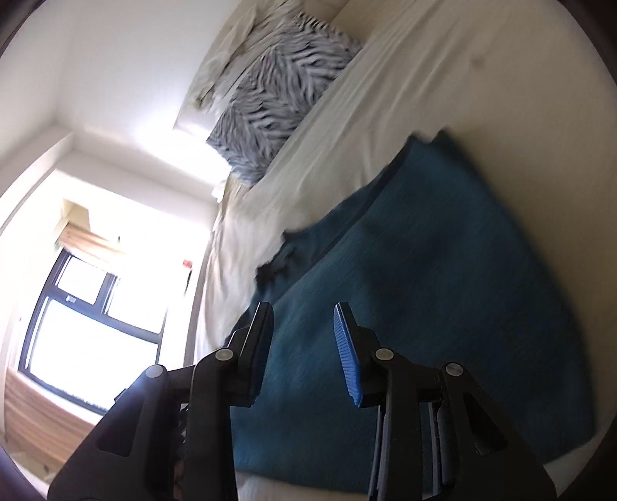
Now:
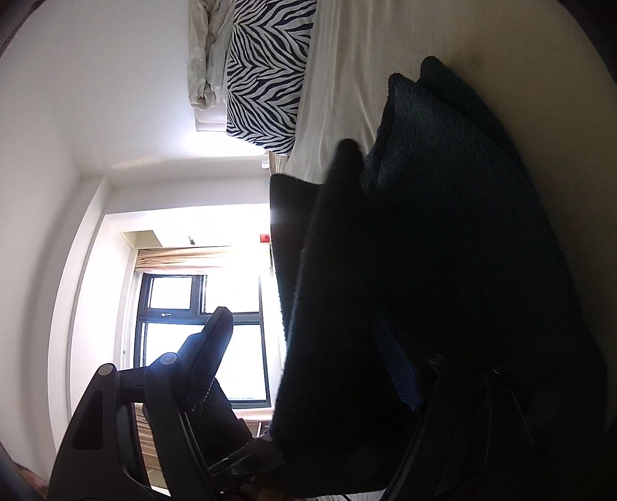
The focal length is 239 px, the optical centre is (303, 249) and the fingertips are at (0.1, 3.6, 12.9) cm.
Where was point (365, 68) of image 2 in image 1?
[380, 127]
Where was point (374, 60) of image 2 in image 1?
[391, 124]
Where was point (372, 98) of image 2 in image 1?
[378, 151]
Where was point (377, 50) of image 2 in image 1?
[398, 117]
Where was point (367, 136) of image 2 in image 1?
[361, 179]
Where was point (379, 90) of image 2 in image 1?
[386, 148]
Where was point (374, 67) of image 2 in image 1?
[389, 130]
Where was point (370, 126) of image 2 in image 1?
[369, 171]
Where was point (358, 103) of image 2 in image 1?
[362, 152]
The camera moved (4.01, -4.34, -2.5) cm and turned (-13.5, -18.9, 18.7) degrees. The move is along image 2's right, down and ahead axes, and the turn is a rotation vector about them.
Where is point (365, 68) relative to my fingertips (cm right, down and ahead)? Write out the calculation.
Same point in image 1: (380, 127)
Lens distortion: too large to triangulate
Depth ≈ 19.8 cm
Right of the camera ≈ 6.8 cm
Down from the camera ≈ -19.7 cm
From the fingertips = (right, down, depth) - fingertips = (6.8, -19.7, 19.8) - (0.1, 3.6, 12.9) = (6.7, -23.3, 6.9) cm
Would the fingertips close on that exact spot? no
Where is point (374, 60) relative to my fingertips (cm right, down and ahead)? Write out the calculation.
Same point in image 1: (391, 124)
Lens distortion: too large to triangulate
Depth ≈ 17.5 cm
Right of the camera ≈ 7.2 cm
Down from the camera ≈ -18.9 cm
From the fingertips = (right, down, depth) - fingertips = (7.2, -18.9, 17.5) - (0.1, 3.6, 12.9) = (7.1, -22.5, 4.6) cm
Would the fingertips close on that exact spot? no
